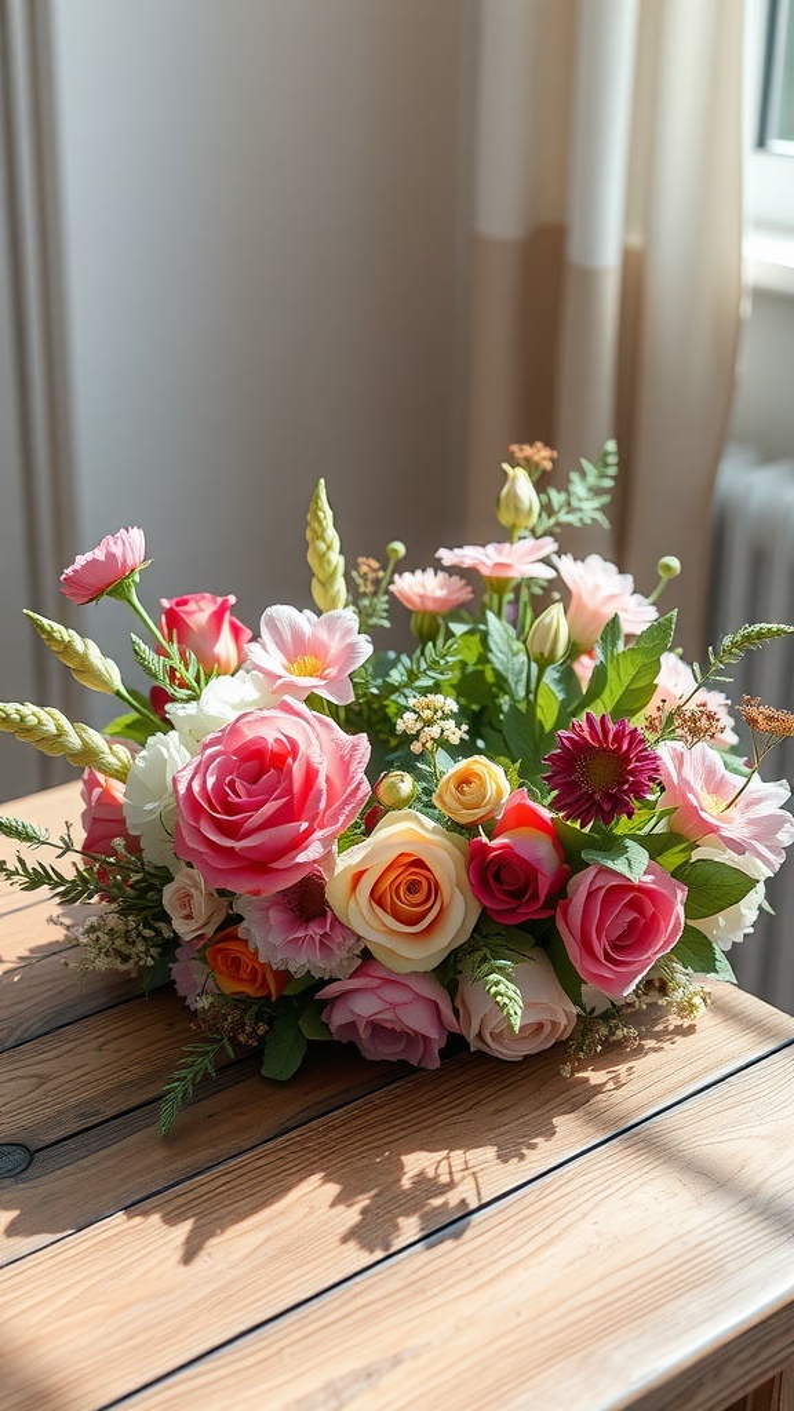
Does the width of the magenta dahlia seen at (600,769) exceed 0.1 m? no
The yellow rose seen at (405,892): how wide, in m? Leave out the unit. 0.075
